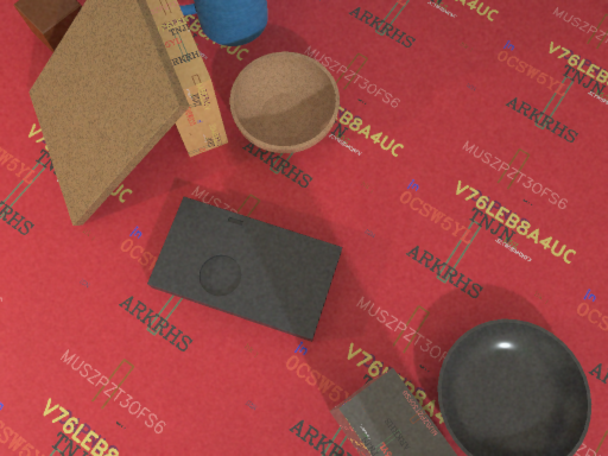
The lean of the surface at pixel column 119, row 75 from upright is 45 degrees.
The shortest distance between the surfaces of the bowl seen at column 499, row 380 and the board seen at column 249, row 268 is 4.3 inches.
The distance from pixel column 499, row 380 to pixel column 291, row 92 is 13.0 inches.
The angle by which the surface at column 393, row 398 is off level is 0 degrees.
